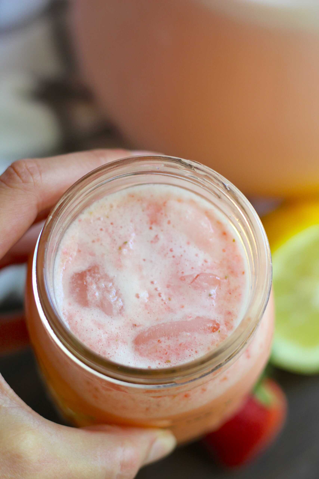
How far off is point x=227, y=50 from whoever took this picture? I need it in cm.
26 cm

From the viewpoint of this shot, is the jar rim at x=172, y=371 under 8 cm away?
No

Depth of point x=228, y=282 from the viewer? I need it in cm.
23 cm

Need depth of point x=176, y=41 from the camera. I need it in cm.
27 cm

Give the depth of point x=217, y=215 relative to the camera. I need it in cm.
24 cm

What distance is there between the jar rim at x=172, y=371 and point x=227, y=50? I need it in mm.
120 mm

